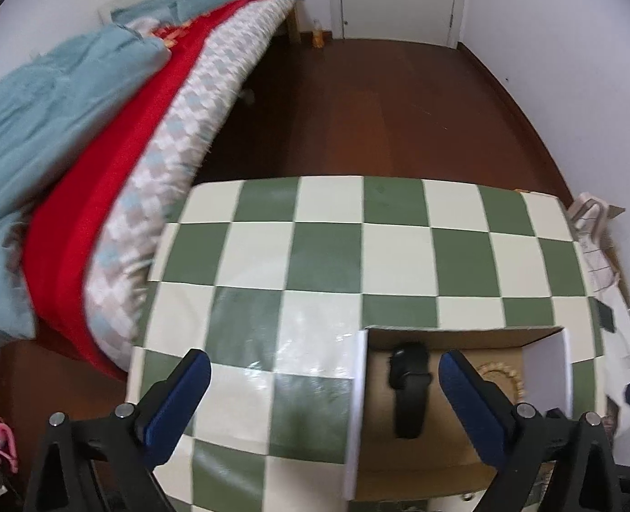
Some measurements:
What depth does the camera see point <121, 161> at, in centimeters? 35.6 centimeters
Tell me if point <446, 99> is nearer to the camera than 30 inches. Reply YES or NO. NO
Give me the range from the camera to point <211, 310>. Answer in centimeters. 27.1 centimeters
